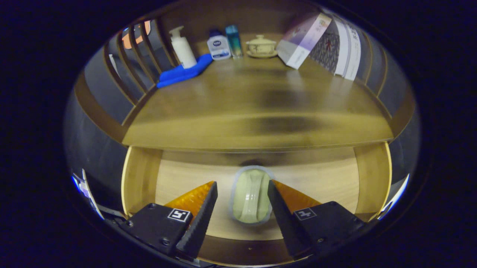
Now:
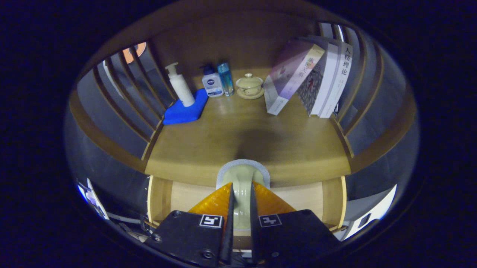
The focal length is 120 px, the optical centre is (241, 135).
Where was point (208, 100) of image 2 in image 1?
[212, 62]
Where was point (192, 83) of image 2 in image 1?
[196, 49]
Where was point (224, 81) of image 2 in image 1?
[232, 43]
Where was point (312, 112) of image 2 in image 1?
[336, 70]
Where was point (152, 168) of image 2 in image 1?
[132, 136]
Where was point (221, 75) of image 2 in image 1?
[229, 37]
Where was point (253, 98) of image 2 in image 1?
[266, 56]
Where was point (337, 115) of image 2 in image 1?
[362, 77]
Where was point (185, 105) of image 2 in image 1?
[184, 67]
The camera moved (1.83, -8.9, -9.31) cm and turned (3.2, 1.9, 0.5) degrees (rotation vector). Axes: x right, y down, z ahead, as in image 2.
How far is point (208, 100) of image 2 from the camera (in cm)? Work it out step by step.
Match in image 1: (212, 62)
Lens distortion: too large to triangulate
Estimated depth ≈ 39.0 cm
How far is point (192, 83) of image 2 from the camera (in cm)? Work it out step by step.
Match in image 1: (196, 49)
Lens distortion: too large to triangulate
Estimated depth ≈ 36.8 cm
